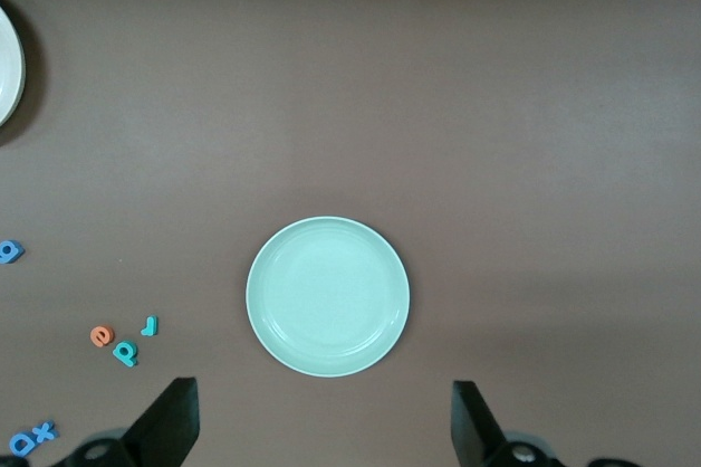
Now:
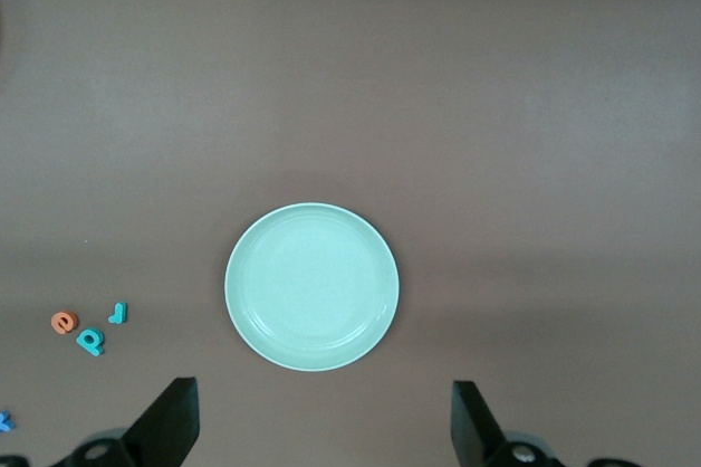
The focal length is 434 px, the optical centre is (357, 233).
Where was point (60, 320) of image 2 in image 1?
[98, 333]
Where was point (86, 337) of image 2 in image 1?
[121, 350]
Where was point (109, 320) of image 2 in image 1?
[142, 332]
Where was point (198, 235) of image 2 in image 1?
[220, 250]
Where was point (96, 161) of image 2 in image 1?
[129, 187]
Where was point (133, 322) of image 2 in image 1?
[163, 334]
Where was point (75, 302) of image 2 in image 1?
[111, 317]
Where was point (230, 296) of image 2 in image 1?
[251, 307]
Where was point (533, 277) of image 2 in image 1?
[540, 281]
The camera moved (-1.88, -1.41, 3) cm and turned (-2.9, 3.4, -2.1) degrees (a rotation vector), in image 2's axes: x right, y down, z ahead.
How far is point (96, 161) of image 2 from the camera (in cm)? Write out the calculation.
Match in image 1: (129, 187)
Lens distortion: small
Without the rotation = (129, 187) rotated by (2.9, -3.4, 2.1) degrees = (96, 154)
Parallax in y = 154 - 161 = -7 px, too small to triangulate
Estimated depth ~ 49.3 cm
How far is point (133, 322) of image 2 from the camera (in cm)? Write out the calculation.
Match in image 1: (163, 334)
Lens distortion: small
Without the rotation = (163, 334) rotated by (2.9, -3.4, 2.1) degrees = (130, 306)
Parallax in y = 306 - 322 = -16 px
Pixels from centre = 306 - 233 = 73 px
Depth = (focal length * move down - pixels from centre * move ahead) / parallax = (434 * (-1.41) - 73 * 3) / (-16) = (-611.94 - 219) / (-16) = -830.94 / (-16) = 51.9 cm
